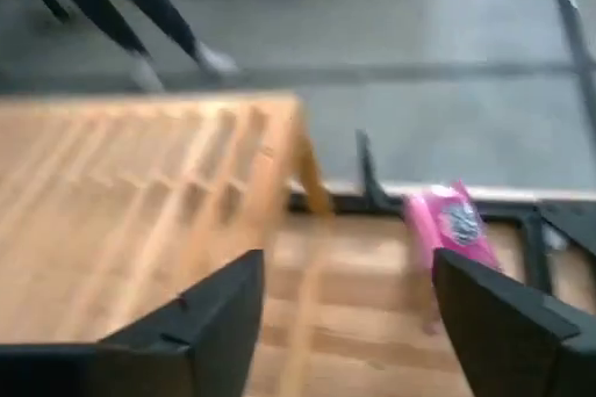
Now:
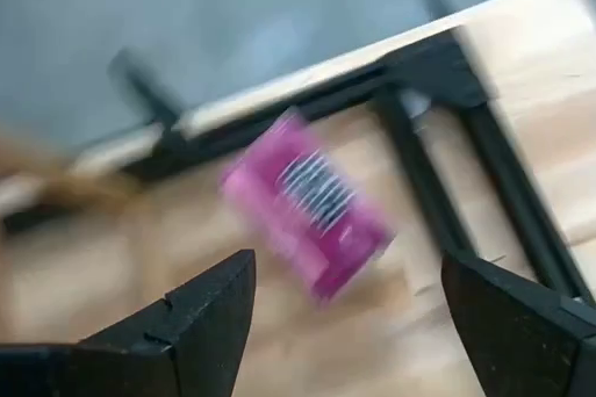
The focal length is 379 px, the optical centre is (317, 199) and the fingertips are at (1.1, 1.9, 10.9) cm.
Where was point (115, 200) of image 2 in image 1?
[318, 209]
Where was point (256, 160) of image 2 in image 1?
[432, 199]
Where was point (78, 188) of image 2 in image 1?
[310, 193]
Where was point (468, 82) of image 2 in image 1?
out of view
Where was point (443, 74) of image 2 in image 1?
[588, 229]
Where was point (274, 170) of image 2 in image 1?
[441, 208]
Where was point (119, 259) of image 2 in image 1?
[301, 247]
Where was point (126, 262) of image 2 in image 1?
[304, 252]
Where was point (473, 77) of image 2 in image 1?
out of view
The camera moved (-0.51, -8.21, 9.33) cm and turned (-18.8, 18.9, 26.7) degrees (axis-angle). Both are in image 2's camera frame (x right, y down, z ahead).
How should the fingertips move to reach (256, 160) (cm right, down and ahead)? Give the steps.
Same point in image 1: (432, 199)
Lens distortion: small
Corrected for the turn = (432, 199) rotated by (18.8, -18.9, -26.7) degrees = (268, 51)
Shift in y = 51 − 160 = -109 px
Pixels from centre = 51 − 199 = -148 px
Depth = (focal length × move down − pixels from centre × move ahead) / shift = (379 × (-8.21) − (-148) × 9.33) / (-109) = (-3111.59 − (-1380.84)) / (-109) = -1730.75 / (-109) = 15.9 cm
Right of the camera = (x − centre x) × depth / focal length = (256 − 317) × 15.9 / 379 = -2.6 cm
Down from the camera = (y − centre y) × depth / focal length = (160 − 199) × 15.9 / 379 = -1.6 cm
Offset = (right, down, depth) − fingertips = (-2.6, -1.6, 15.9) − (1.1, 1.9, 10.9) = (-3.7, -3.5, 5.0) cm
If I closed now, would that point be between the fingertips? no
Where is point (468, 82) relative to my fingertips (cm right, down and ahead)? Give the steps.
Same point in image 1: out of view, so can't triangulate
Depth by eye ≈ 27.2 cm
Right of the camera = (x − centre x) × depth / focal length = (468 − 317) × 27.2 / 379 = 10.8 cm
Down from the camera = (y − centre y) × depth / focal length = (82 − 199) × 27.2 / 379 = -8.4 cm
Offset = (right, down, depth) − fingertips = (10.8, -8.4, 27.2) − (1.1, 1.9, 10.9) = (9.7, -10.3, 16.3) cm
If I closed now, would that point be between the fingertips? no
